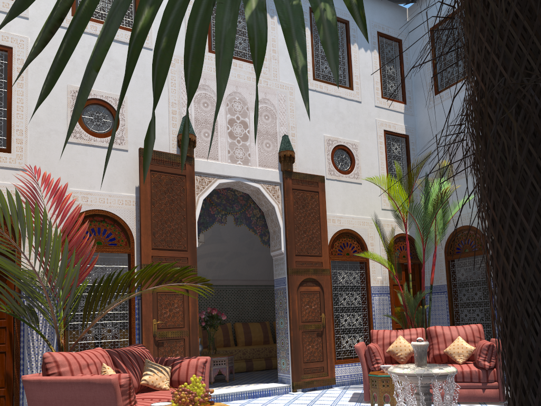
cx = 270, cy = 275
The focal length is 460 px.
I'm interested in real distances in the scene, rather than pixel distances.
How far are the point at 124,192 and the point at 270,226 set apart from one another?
1.74 meters

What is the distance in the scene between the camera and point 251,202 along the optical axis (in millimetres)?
5443

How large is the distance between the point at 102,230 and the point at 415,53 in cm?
511

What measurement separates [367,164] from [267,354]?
3.05 metres

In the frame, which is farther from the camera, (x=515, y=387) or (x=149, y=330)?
(x=149, y=330)

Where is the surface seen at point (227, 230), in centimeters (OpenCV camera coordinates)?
(-70, -75, 752)

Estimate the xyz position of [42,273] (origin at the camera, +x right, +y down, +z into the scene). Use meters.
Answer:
(-2.00, -0.03, 4.04)

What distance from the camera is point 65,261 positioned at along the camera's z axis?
3059mm

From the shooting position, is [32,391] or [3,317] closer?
[32,391]

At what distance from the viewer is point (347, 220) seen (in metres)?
5.78

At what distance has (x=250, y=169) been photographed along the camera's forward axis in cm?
516

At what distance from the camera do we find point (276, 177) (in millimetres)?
5315

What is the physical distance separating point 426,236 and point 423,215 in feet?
0.75

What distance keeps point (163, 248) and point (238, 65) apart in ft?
7.67

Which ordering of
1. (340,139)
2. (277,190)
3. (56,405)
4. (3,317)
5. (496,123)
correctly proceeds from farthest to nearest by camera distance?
1. (340,139)
2. (277,190)
3. (3,317)
4. (56,405)
5. (496,123)

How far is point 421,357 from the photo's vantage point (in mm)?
2800

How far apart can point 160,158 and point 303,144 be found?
185cm

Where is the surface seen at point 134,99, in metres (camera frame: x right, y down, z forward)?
(-1.36, -1.76, 4.61)

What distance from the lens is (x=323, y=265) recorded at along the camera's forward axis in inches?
215

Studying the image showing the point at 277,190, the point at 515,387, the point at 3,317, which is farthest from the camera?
the point at 277,190

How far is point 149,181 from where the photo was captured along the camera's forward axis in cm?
449

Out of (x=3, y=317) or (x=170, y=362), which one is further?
(x=3, y=317)

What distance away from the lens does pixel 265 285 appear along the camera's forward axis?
7760mm
